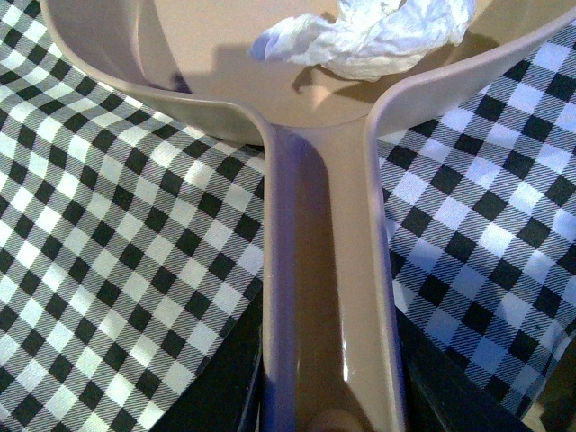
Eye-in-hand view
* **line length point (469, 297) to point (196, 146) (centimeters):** 13.4
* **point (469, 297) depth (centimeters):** 14.2
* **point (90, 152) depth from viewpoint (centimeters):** 17.4
